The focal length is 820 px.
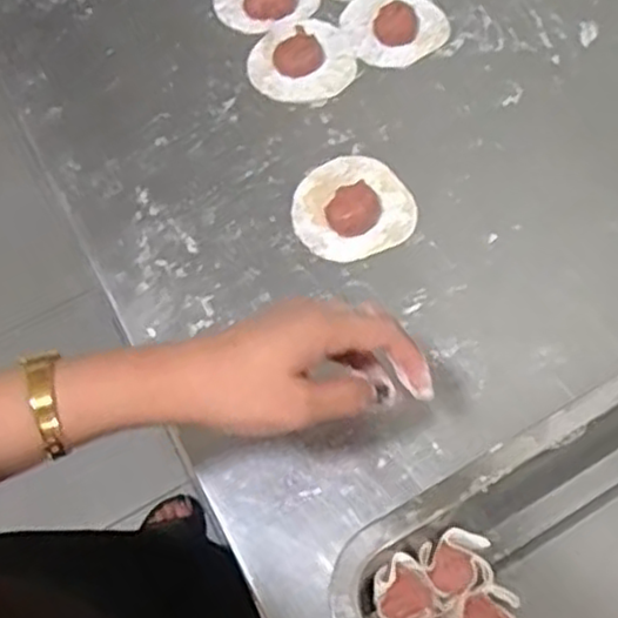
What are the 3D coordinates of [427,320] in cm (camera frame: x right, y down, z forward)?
(7.8, 0.7, 53.7)

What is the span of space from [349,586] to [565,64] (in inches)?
16.57

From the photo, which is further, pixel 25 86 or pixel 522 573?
pixel 25 86

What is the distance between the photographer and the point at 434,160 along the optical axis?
587 millimetres

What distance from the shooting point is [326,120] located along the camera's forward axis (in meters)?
0.611

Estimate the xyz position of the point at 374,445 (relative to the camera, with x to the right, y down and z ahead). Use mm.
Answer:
(40, 83, 505)

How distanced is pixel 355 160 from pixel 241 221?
0.311 feet

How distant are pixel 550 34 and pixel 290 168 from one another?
23.4 centimetres

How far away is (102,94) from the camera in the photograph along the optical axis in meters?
0.643

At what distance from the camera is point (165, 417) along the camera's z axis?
38.7 cm

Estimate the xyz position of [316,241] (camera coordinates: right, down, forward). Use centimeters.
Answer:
(0.5, -4.7, 56.5)

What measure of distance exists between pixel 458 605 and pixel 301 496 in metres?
0.113

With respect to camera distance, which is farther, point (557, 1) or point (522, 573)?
point (557, 1)

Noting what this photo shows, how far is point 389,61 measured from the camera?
627 millimetres

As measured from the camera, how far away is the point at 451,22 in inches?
24.92

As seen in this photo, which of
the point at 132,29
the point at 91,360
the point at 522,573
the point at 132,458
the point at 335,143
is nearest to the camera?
the point at 91,360

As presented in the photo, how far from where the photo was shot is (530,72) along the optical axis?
0.616 metres

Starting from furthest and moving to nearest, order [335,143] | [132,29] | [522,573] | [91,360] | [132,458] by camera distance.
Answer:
[132,458], [132,29], [335,143], [522,573], [91,360]

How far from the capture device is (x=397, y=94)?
61.4 centimetres

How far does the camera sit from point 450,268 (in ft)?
1.801

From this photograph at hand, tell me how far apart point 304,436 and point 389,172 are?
20.1 centimetres

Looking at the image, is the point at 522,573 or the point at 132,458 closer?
the point at 522,573

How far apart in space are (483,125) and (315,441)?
26.3cm
